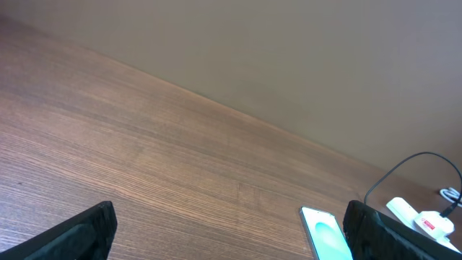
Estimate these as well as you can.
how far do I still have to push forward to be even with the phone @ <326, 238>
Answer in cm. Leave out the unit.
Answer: 18.0
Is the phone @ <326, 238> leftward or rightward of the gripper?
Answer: right
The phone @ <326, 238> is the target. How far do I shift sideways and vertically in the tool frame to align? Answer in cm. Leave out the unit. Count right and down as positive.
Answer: 14.8, 23.7
